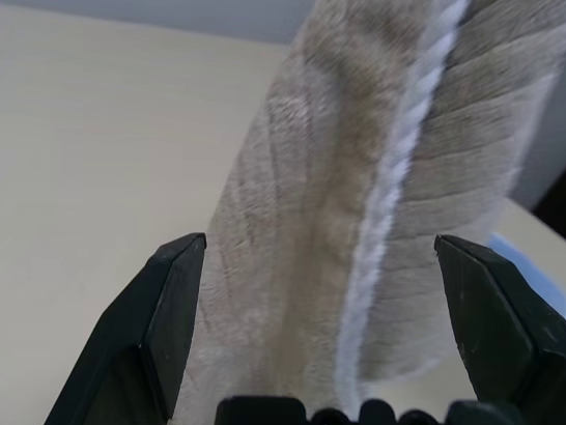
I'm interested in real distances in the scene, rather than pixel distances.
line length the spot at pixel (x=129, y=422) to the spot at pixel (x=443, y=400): 13.5 in.
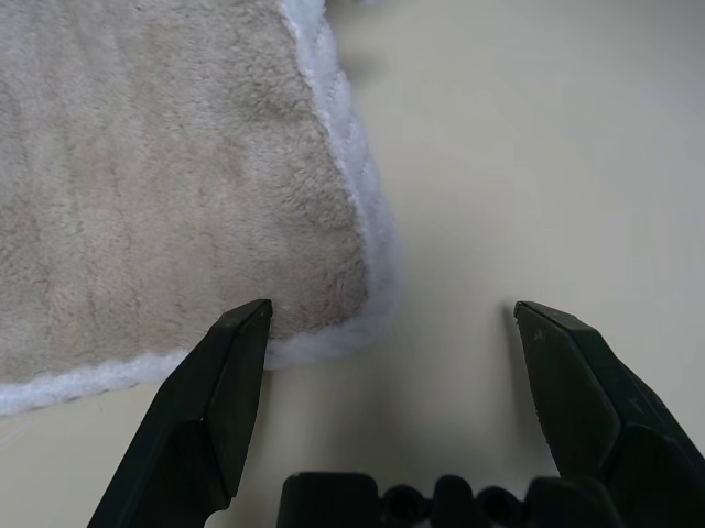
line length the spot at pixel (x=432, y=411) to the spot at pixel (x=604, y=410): 2.6 in.
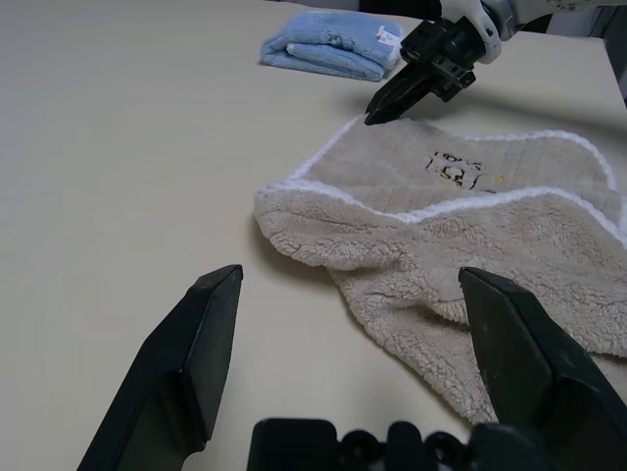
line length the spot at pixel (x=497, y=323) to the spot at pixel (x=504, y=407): 0.8 in.
